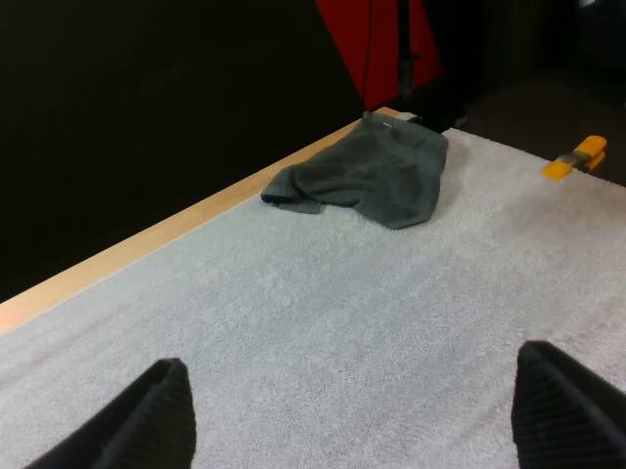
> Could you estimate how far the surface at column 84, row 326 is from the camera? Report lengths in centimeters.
57.8 centimeters
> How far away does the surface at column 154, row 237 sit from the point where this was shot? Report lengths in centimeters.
69.1 centimeters
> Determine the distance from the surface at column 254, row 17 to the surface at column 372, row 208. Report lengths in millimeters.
482 millimeters
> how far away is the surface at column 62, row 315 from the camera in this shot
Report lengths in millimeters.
593 millimeters
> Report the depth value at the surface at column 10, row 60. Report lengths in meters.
0.796 meters
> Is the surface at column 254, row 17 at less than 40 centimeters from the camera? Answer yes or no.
no
